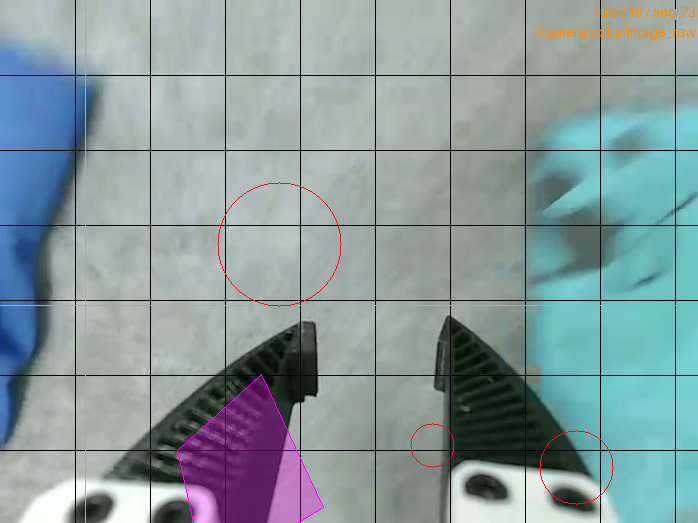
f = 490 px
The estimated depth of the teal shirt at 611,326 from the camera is 16.7 centimetres.
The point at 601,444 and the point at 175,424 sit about 14.8 centimetres from each other.
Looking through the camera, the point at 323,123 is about 16.9 centimetres away.
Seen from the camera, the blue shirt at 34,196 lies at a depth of 15.6 centimetres.
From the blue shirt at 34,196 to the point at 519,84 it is 16.4 centimetres.
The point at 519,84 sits 17.2 centimetres from the camera.
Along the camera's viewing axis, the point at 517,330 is 18.4 centimetres out.
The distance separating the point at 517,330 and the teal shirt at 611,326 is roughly 3.1 centimetres.
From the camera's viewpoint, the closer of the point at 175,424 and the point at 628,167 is the point at 175,424.
